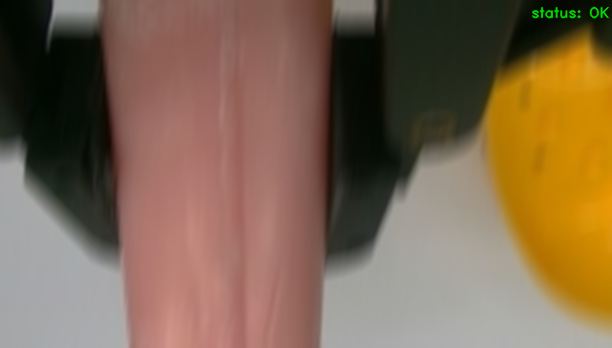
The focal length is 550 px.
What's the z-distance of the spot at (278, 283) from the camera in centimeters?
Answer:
~8.5cm.
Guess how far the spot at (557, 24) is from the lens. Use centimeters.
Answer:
~7.2cm.
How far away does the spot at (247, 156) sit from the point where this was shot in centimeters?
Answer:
~7.9cm.
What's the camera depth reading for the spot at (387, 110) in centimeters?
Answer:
~7.4cm.
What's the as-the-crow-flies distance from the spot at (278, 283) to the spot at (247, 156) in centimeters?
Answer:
~2.1cm.
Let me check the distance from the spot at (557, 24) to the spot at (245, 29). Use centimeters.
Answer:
~4.0cm.
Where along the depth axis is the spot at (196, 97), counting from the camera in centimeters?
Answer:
~7.6cm.
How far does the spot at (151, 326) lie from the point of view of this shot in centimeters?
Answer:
~8.7cm.
